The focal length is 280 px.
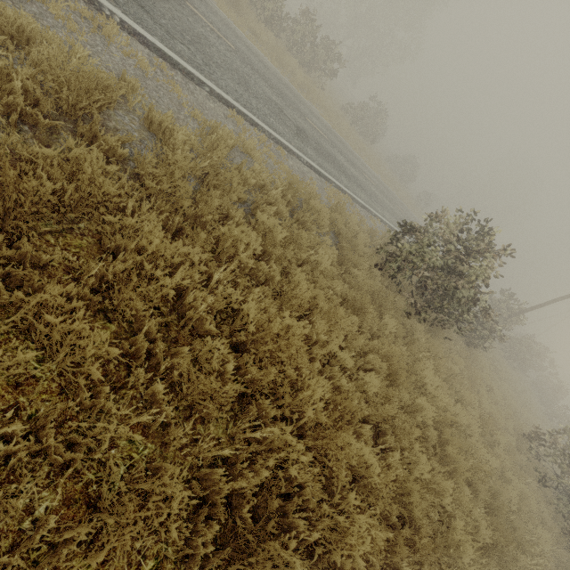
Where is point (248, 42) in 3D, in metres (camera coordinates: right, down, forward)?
(-1.51, -10.19, 11.97)

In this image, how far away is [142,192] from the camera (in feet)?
11.8

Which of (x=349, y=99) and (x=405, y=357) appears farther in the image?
(x=349, y=99)

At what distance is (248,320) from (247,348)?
1.22 feet

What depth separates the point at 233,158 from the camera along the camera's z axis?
19.9 feet

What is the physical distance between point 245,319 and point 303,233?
94.3 inches

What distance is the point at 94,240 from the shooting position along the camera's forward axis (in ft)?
10.1

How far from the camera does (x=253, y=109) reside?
8.03 meters

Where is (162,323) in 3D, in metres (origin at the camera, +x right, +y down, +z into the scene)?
(-1.37, 0.43, 3.18)

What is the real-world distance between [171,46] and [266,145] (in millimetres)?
2905

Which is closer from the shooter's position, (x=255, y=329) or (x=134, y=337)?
(x=134, y=337)

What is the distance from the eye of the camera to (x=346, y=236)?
27.4 ft

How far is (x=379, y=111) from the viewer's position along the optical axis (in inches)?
1088

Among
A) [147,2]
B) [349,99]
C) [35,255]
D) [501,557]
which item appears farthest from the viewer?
[349,99]

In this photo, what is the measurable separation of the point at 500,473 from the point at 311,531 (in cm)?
860

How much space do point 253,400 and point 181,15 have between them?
930cm

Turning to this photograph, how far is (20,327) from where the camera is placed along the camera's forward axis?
2.17 meters

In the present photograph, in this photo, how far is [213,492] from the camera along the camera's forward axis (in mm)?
2578

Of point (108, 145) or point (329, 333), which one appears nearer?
point (108, 145)

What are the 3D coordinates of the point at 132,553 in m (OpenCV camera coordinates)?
(-1.12, 1.98, 2.10)

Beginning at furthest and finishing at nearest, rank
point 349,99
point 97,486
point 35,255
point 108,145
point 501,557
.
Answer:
1. point 349,99
2. point 501,557
3. point 108,145
4. point 35,255
5. point 97,486

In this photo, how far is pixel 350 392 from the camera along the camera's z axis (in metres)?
4.73

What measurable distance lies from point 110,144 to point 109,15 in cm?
365
